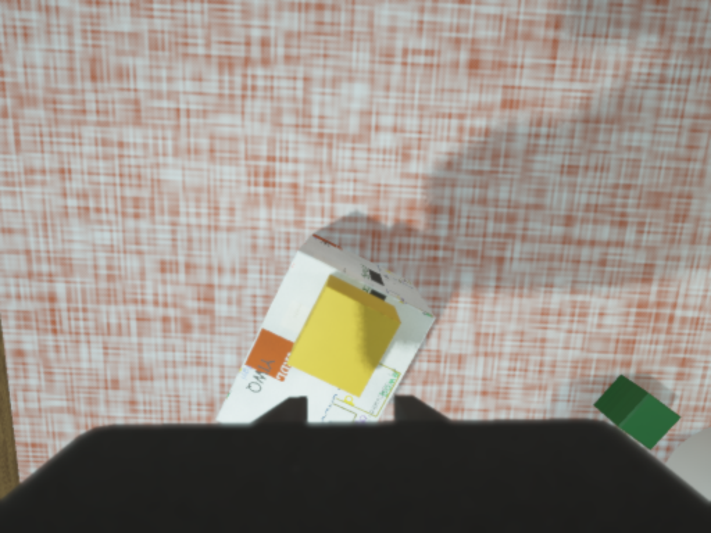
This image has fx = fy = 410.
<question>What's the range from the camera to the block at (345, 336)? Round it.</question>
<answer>About 18 cm</answer>
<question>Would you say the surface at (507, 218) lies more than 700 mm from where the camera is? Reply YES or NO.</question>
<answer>NO</answer>
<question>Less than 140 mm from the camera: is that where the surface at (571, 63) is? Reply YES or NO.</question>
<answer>NO</answer>
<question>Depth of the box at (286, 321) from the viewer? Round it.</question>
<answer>About 21 cm</answer>
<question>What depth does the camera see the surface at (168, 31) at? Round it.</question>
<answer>About 26 cm</answer>
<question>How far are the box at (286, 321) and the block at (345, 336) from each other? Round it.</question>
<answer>About 4 cm</answer>
